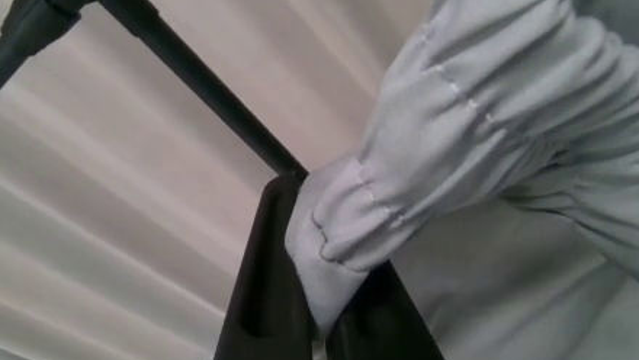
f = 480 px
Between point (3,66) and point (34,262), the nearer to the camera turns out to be point (3,66).
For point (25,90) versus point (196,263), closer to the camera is point (25,90).
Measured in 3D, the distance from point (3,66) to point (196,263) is 1.071 m.
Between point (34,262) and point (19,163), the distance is 0.328 m.
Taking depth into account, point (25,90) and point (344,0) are 0.736 m apart.
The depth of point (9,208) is 1.146 m.
